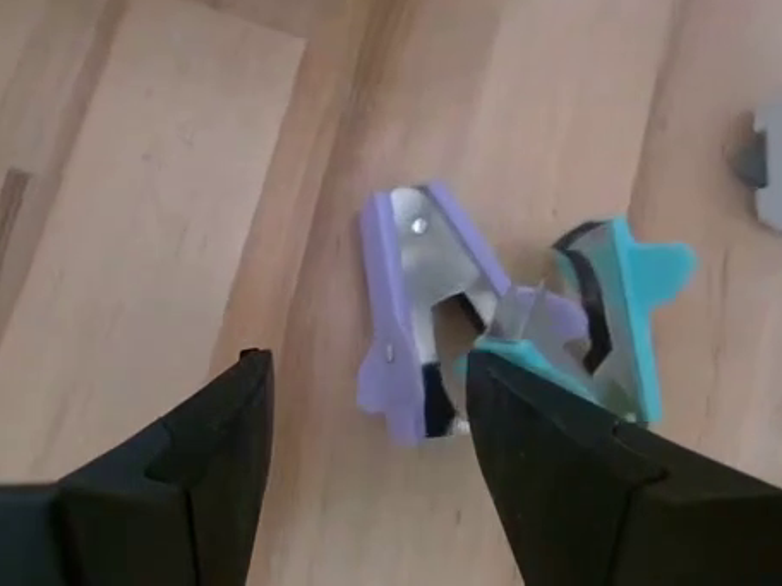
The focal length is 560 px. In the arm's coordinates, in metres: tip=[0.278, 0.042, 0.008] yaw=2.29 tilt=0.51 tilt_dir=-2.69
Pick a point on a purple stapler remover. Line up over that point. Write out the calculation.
Purple stapler remover: at (431, 263)
Spot straight below the gripper: (358, 377)
Gap right in the picture: about 0.014 m
Gap up in the picture: about 0.025 m
Picture right, in the arm's axes = (cos(yaw), sin(yaw)) = (cos(2.29), sin(2.29)) = (-0.659, 0.752)
Picture up, in the arm's axes = (-sin(yaw), cos(yaw)) = (-0.752, -0.659)
Move = gap right * picture right + gap up * picture up = 0.014 * (-0.659, 0.752) + 0.025 * (-0.752, -0.659) = (-0.028, -0.006) m
Goal = tip + move = (0.278, 0.042) + (-0.028, -0.006) = (0.250, 0.036) m
Length of the move = sqrt((-0.028)^2 + (-0.006)^2) = 0.029 m
Lined up before the move (within 0.02 m)? 0.029 >= 0.02, so no
